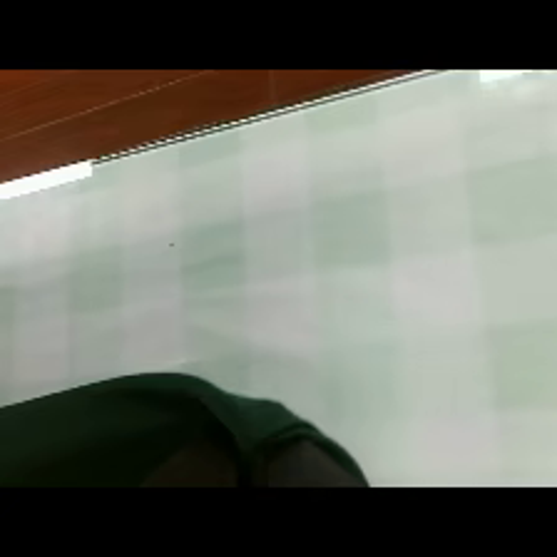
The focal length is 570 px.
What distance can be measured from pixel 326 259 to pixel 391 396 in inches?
3.16

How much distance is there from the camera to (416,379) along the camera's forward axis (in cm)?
28.3

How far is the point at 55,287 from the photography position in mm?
372

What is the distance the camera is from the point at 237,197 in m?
0.338

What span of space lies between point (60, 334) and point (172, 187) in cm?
11.7

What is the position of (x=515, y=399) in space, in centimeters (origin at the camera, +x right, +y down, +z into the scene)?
(12.7, 4.2, 26.4)

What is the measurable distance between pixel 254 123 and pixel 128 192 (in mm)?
92

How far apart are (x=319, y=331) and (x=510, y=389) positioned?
96mm

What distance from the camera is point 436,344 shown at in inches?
11.11

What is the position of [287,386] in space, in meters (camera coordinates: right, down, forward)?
(0.024, 0.041, 0.305)

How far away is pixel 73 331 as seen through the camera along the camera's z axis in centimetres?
36.0

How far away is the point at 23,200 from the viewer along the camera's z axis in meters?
0.396

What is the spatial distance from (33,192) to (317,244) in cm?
20.7

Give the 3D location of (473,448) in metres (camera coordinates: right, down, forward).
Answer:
(0.108, 0.065, 0.267)

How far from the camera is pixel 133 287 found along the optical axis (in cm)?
35.1

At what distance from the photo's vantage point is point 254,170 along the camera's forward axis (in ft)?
1.108

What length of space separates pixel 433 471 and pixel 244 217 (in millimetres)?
170

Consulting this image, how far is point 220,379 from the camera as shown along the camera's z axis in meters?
0.319
